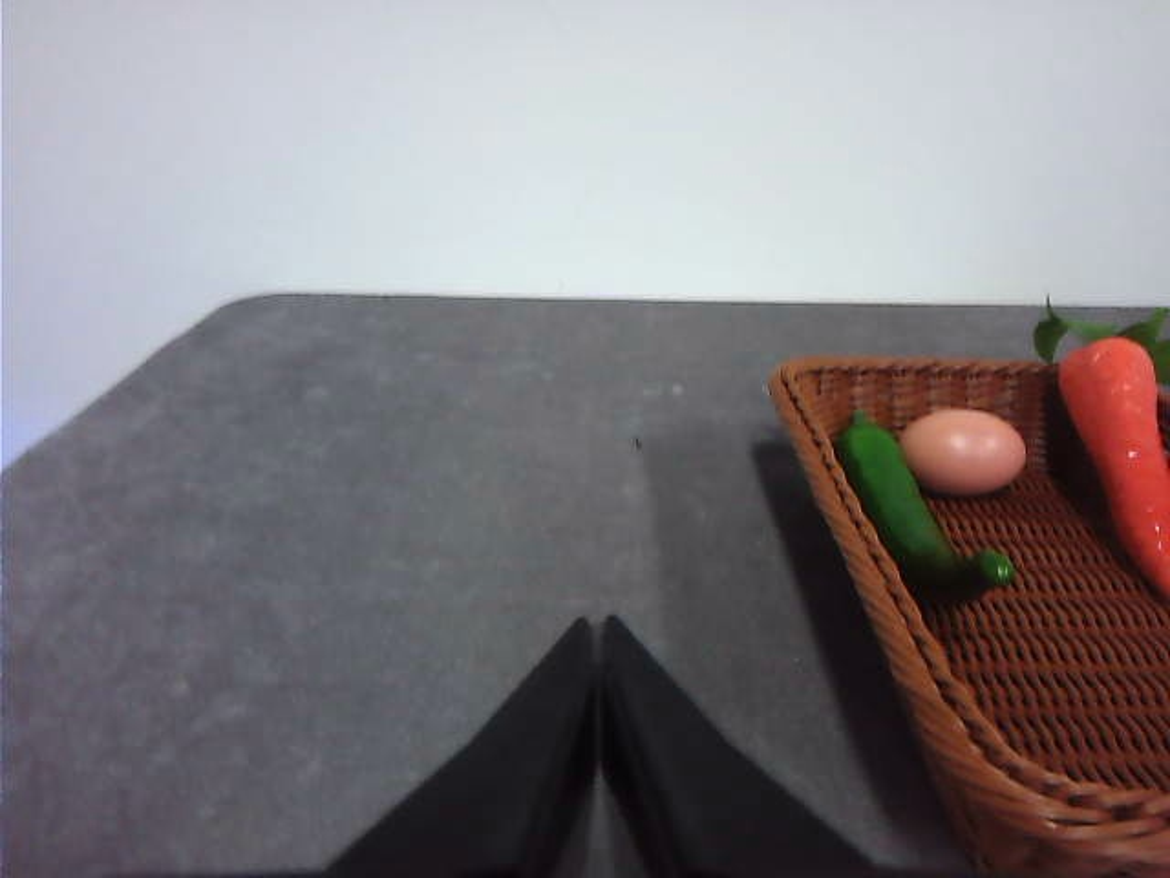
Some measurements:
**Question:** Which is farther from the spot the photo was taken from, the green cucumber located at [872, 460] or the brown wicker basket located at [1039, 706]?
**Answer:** The green cucumber sits farther back.

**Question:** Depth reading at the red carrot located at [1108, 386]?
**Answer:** I'd estimate 396mm.

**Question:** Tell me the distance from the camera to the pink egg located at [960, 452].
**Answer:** It's roughly 400mm from the lens.

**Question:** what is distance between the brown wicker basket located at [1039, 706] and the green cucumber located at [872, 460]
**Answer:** My estimate is 130mm.

